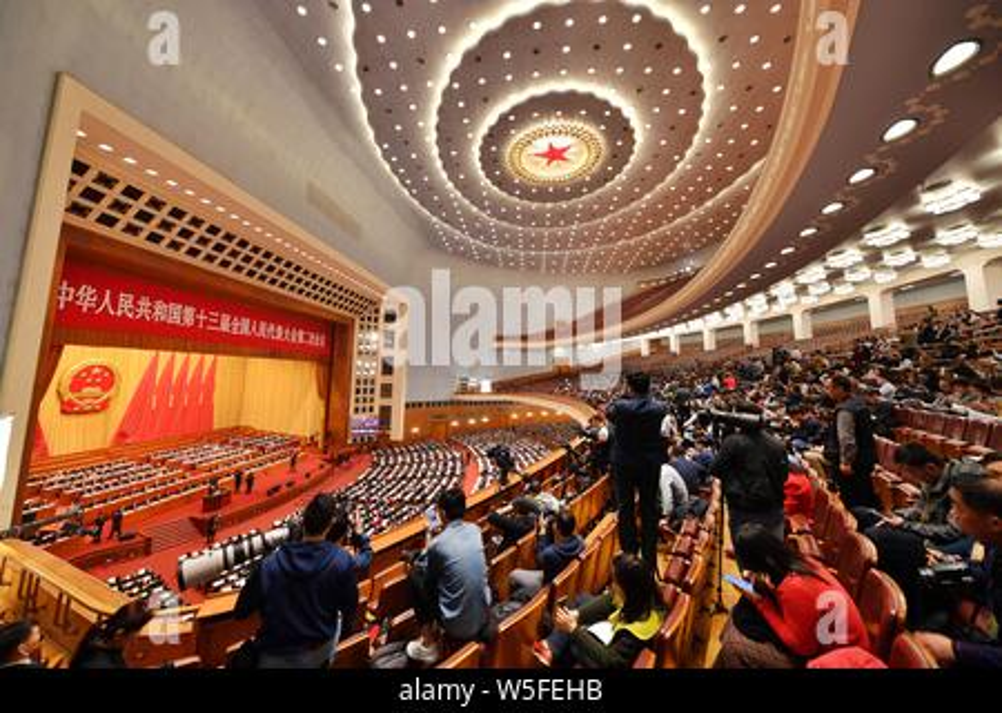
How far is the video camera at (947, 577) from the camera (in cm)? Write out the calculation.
Edges: (921, 572), (980, 572)
Real size ≈ 21.6 cm
Size in pixels = 980 - 921 = 59 px
Focal length ≈ 390 px
Distance = focal length × real size / size in pixels = 390 × 21.6 / 59 = 142.8 cm
